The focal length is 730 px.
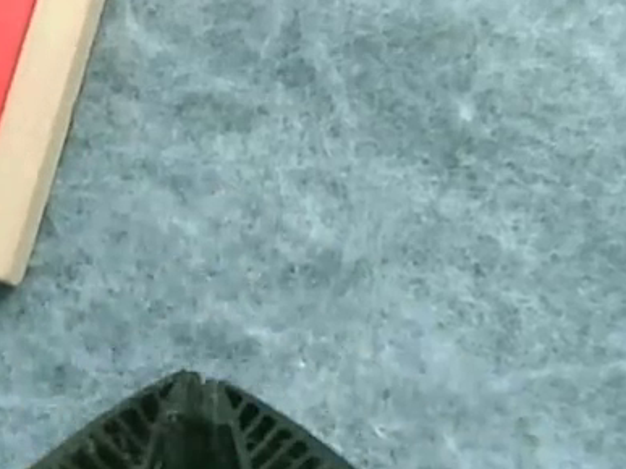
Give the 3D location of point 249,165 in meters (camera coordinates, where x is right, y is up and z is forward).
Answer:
(-0.012, 0.013, 0.141)

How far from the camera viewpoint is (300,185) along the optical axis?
0.141 m

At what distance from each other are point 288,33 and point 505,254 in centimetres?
6.0

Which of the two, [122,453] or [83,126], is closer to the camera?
[122,453]

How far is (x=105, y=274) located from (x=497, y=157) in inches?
3.09

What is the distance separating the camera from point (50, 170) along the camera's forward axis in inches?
5.22

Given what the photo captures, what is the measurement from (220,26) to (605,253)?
0.282 feet

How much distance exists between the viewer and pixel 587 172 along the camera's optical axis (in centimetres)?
14.6

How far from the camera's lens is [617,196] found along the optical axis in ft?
0.479

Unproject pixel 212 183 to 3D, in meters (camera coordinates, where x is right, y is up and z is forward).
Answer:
(-0.019, 0.010, 0.140)

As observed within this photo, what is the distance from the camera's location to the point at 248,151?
0.464ft

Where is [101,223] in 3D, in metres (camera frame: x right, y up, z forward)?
(-0.040, 0.002, 0.137)

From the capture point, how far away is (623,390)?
0.140 metres

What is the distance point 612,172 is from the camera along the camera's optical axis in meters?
0.147

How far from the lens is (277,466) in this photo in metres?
0.100

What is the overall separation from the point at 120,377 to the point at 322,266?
1.70 inches

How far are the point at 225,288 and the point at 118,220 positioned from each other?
0.024m

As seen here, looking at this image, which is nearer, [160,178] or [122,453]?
[122,453]

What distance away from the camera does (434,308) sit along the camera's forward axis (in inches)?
5.51

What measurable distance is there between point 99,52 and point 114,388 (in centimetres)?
6.5

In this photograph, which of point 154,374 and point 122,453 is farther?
point 154,374
